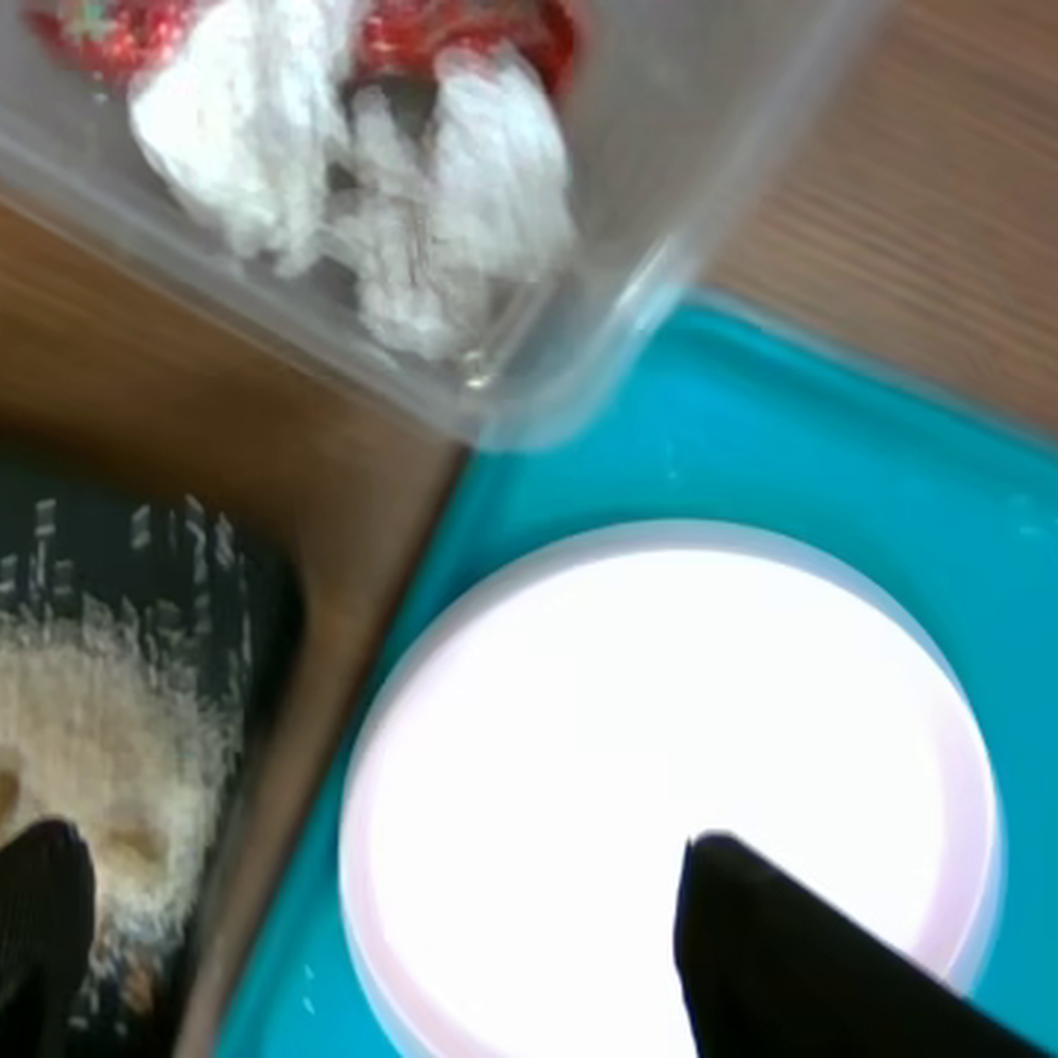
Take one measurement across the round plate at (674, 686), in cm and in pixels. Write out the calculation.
True size: about 18.2 cm
Edges: (346, 793), (992, 782)
Apparent size = sqrt((992 - 346)^2 + (793 - 782)^2) = 646 px
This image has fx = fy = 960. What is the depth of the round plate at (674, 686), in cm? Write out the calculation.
Depth = focal length * true size / apparent size = 960 * 18.2 / 646 = 27.0 cm
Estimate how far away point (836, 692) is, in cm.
27.5
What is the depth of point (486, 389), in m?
0.265
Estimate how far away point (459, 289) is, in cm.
23.0
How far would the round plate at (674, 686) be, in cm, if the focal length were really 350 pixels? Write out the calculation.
Depth = focal length * true size / apparent size = 350 * 18.2 / 646 = 9.9 cm
